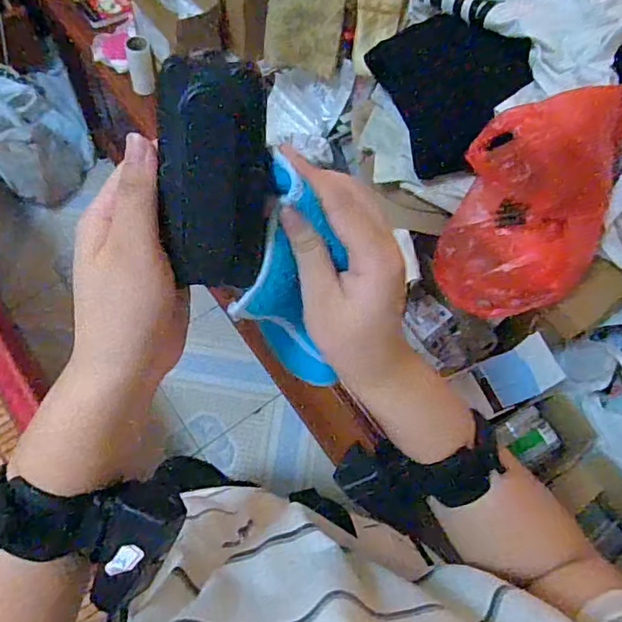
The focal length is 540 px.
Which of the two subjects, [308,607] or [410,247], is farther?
[410,247]

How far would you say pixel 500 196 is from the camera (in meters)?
0.635

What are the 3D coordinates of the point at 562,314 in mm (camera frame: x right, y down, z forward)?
(340, 4, 731)

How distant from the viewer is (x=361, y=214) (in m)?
0.277

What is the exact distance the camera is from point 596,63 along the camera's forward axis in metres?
0.597

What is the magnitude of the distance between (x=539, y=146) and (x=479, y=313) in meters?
0.214

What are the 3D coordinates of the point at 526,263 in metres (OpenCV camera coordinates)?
(0.265, -0.059, 0.661)

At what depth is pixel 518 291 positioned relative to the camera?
673mm

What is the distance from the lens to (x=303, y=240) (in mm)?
278

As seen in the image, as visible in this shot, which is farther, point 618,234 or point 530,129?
point 618,234

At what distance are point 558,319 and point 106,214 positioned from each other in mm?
652

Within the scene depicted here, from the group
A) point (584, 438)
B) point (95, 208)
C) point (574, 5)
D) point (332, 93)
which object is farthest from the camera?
point (332, 93)

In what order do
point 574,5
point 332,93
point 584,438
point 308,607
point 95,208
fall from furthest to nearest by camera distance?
point 332,93, point 584,438, point 574,5, point 308,607, point 95,208

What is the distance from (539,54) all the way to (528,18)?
0.043m

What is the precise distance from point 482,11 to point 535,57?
0.089 m

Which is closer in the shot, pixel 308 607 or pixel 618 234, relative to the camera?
pixel 308 607

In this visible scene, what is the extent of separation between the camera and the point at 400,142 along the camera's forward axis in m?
0.739

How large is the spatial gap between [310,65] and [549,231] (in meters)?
0.437

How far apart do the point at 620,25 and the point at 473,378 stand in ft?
1.471

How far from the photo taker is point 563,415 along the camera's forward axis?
0.726 m

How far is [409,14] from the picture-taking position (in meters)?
0.752

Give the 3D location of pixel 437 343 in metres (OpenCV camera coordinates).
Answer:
(0.197, 0.049, 0.844)

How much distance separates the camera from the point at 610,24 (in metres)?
0.576
